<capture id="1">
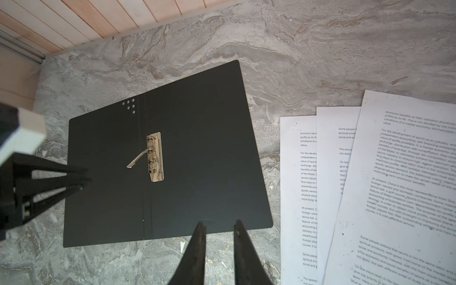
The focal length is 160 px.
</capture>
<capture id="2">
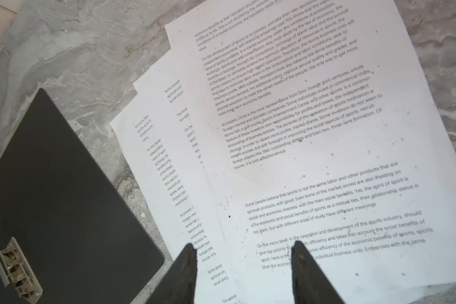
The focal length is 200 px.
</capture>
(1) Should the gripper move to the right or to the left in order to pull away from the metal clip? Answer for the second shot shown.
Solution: right
